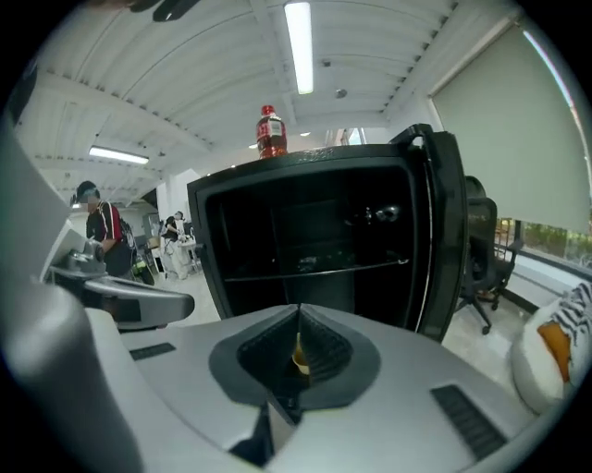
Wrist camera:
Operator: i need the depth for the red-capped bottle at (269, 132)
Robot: I'd say 8.5 inches.
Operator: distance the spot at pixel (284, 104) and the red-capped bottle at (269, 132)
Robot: My estimate is 95.4 inches.
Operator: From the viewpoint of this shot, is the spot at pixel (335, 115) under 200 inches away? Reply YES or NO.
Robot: YES
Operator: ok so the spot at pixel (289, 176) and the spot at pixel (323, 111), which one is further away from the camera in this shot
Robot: The spot at pixel (323, 111) lies farther out.
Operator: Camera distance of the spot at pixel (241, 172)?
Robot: Approximately 7.5 inches.
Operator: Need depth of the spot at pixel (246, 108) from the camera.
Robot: The camera is 66.6 inches from the spot at pixel (246, 108).
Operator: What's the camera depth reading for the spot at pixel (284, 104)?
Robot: The camera is 68.6 inches from the spot at pixel (284, 104).
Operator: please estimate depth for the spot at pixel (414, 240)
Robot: Its depth is about 7.2 inches.
